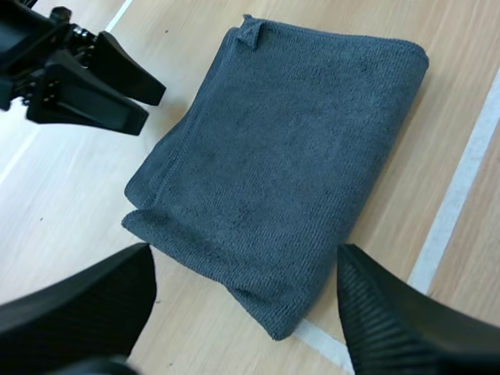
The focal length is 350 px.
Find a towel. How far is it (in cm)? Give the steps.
Pixel: (249, 193)
Opposite edges: (201, 273), (357, 36)
Span in the image = sqrt((357 - 201)^2 + (273 - 36)^2) = 284 px
Real span: about 20.6 cm
Depth = focal length * real span / span in the image = 350 * 20.6 / 284 = 25.4 cm
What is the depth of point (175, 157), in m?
0.297
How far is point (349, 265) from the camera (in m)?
0.103
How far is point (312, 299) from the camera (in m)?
0.207
